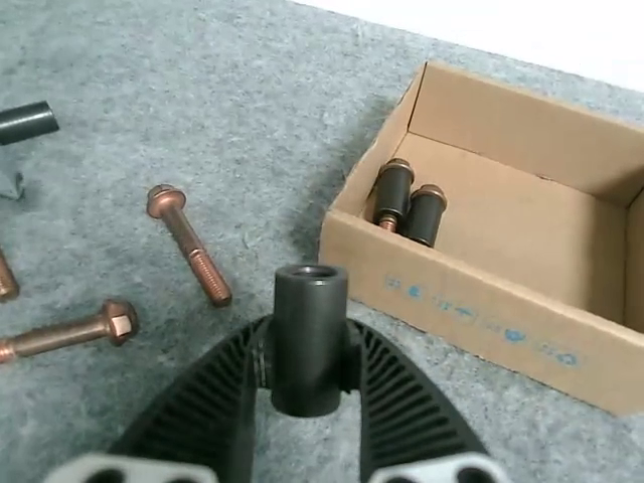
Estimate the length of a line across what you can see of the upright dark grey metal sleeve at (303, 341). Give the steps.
Physical size ≈ 2.0 cm
Endpoints: (271, 341), (347, 341)
Size in pixels = 347 − 271 = 76 px
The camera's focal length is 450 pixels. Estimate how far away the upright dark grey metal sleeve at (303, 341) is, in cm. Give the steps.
Depth = focal length × physical size ÷ size in pixels = 450 × 2.0 ÷ 76 = 11.8 cm
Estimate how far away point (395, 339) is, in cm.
20.8
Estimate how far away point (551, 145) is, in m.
0.280
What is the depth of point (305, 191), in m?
0.265
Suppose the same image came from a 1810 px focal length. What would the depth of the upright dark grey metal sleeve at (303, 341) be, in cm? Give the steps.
Depth = focal length × physical size ÷ size in pixels = 1810 × 2.0 ÷ 76 = 47.6 cm
